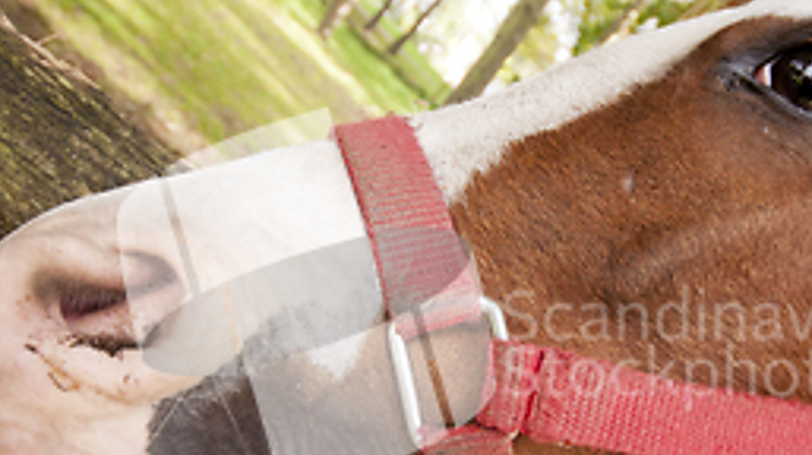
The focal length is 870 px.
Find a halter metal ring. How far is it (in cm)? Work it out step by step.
Pixel: (409, 364)
Edge pixels: (399, 396), (494, 301)
Size in the image = √((494 − 399)² + (396 − 301)²) = 134 px
Real size ≈ 5.0 cm
Distance = focal length × real size / size in the image = 870 × 5.0 / 134 = 32.5 cm
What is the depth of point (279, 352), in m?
0.315
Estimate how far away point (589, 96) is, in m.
0.398
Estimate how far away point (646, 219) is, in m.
0.376
